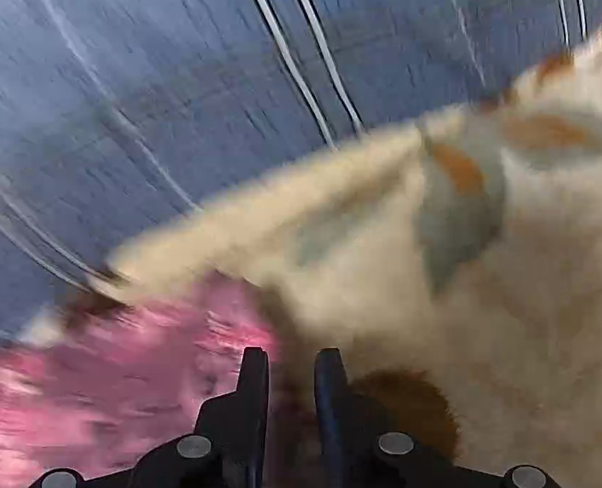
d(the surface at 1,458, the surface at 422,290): 20 cm
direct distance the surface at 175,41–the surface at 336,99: 7 cm
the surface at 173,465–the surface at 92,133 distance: 14 cm
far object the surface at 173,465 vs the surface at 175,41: the surface at 175,41
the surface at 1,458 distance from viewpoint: 16 cm
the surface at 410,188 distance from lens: 18 cm
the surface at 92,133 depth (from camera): 16 cm
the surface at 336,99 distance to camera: 18 cm
